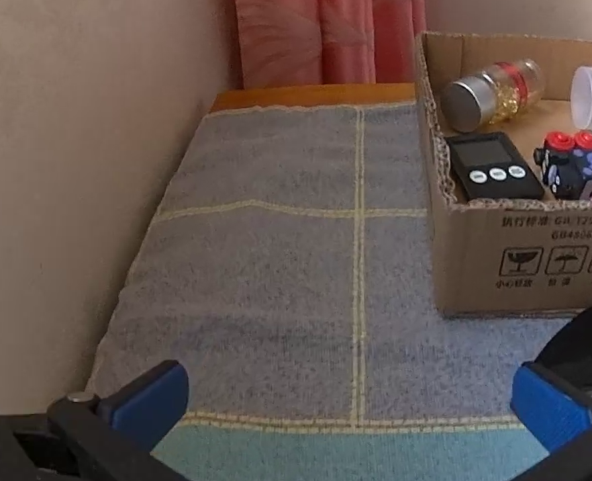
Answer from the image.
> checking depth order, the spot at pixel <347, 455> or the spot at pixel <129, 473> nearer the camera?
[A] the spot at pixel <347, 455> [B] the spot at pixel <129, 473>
B
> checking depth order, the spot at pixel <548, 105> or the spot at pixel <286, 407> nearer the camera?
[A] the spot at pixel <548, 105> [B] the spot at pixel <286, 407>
B
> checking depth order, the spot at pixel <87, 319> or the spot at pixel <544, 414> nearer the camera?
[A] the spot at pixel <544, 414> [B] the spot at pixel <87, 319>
A
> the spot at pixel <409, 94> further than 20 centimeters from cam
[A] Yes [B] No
A
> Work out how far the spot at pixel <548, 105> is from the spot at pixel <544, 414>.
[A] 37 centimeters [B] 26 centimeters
A
